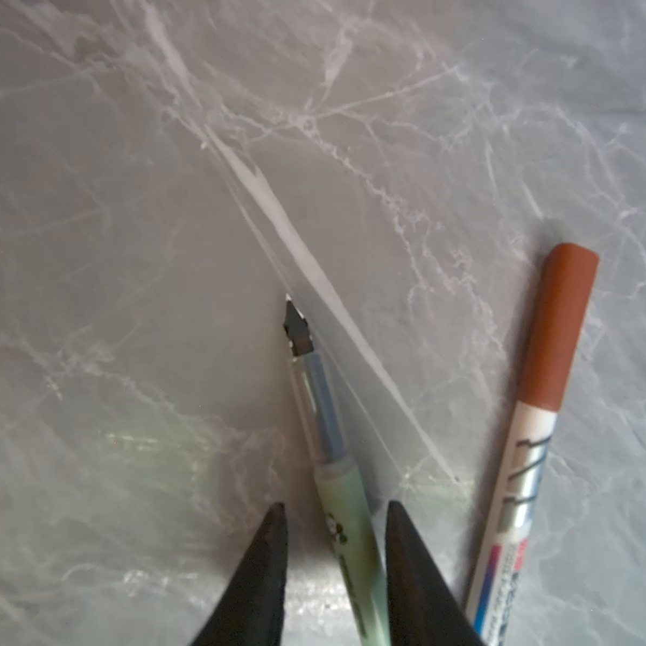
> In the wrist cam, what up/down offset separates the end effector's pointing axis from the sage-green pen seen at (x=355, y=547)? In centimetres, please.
Down by 0.2 centimeters
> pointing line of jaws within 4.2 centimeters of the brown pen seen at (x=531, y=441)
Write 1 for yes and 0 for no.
0
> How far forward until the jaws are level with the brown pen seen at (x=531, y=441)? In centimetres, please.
1.0 centimeters
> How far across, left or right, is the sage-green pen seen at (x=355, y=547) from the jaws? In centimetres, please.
Right by 0.4 centimeters
